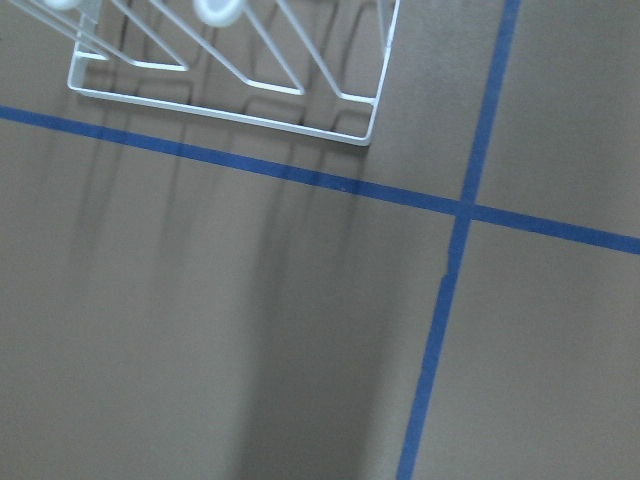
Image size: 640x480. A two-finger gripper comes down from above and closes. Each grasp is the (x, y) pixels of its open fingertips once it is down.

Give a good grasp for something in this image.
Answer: [[209, 79], [228, 38]]

